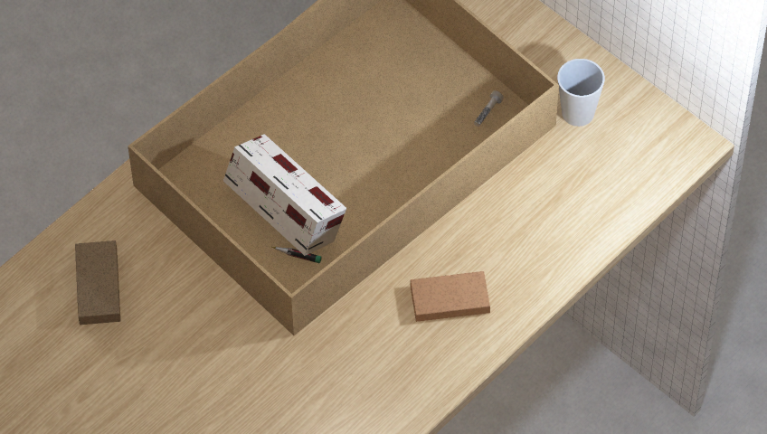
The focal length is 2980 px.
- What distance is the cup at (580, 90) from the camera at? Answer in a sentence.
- I'd say 16.6 ft.
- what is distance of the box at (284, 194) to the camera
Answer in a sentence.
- That's 16.0 ft.
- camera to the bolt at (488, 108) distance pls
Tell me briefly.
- About 16.6 ft from the camera.
